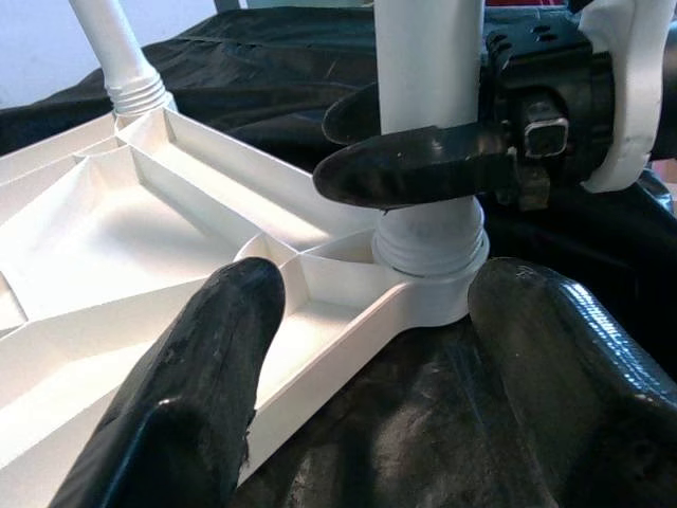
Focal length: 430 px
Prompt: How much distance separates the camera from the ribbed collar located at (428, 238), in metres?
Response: 0.181 m

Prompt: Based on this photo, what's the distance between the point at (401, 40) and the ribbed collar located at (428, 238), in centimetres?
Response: 7.7 cm

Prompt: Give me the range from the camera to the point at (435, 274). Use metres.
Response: 0.188 m

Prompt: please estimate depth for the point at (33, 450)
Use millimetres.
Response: 144 mm

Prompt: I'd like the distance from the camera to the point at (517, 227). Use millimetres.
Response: 232 mm

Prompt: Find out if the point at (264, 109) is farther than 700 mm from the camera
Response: no

